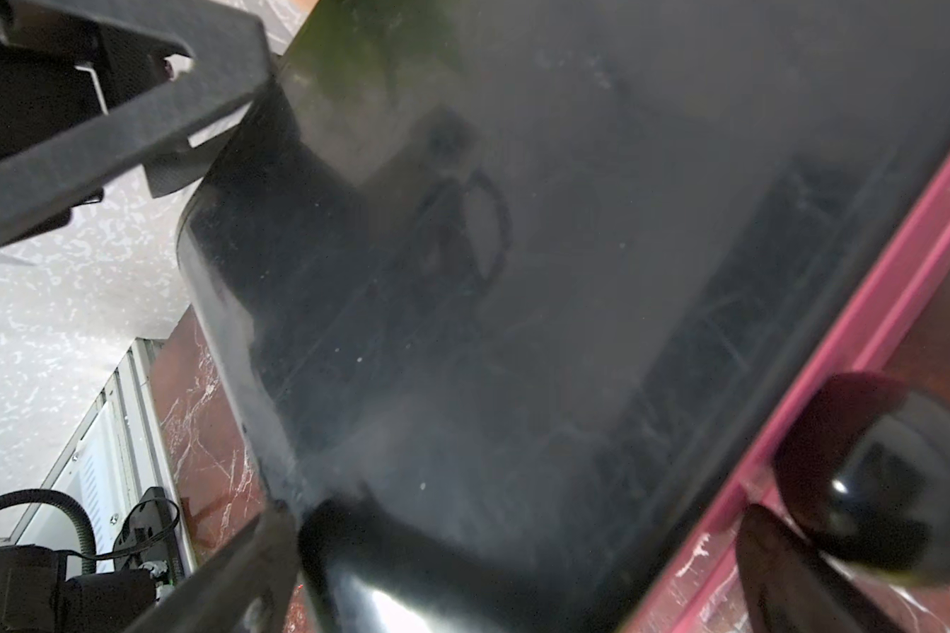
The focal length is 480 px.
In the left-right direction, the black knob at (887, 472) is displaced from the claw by 54 millimetres right.
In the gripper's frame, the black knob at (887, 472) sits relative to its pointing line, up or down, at 30 millimetres up.
